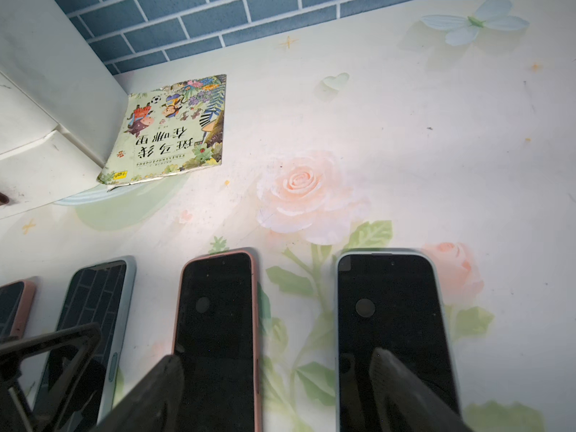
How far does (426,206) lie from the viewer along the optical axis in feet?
0.757

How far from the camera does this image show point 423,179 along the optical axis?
0.245 metres

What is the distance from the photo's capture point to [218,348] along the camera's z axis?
0.190 m

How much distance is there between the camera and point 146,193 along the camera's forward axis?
30.7cm

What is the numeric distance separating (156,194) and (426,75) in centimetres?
36.6

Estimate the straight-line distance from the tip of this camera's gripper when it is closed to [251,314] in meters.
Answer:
0.111

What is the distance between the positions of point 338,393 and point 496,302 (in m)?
0.129

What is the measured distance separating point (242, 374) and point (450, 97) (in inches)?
13.36

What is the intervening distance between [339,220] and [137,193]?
26.3cm

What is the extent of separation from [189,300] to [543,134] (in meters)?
0.358

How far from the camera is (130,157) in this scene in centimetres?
33.5

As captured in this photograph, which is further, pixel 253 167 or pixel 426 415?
pixel 253 167

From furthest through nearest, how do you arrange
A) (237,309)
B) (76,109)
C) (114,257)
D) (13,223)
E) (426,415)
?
1. (13,223)
2. (76,109)
3. (114,257)
4. (237,309)
5. (426,415)

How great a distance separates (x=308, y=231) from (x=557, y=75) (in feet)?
0.996

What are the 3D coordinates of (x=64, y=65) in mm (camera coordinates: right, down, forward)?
(-282, -176, 289)

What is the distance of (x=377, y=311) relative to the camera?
184 mm

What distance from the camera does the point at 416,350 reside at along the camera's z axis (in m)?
0.168

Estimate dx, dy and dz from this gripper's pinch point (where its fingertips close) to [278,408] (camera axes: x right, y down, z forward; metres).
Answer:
(-0.001, 0.077, 0.079)

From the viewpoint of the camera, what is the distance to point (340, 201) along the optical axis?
0.817 ft

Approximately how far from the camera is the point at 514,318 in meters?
0.177

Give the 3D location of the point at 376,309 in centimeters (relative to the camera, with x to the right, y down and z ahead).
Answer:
(6.5, 6.5, 18.5)

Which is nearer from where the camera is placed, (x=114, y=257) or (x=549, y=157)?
(x=549, y=157)

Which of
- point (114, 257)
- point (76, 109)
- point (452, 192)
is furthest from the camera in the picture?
point (76, 109)

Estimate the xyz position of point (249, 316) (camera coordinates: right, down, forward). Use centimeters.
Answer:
(-3.2, 7.8, 19.8)

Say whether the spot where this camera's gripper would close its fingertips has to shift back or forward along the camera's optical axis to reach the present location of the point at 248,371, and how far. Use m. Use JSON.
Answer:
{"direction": "forward", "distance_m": 0.086}

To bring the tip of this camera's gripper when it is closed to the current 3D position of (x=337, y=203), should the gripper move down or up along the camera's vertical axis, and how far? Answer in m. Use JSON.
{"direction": "up", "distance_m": 0.065}

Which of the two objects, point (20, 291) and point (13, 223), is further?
point (13, 223)
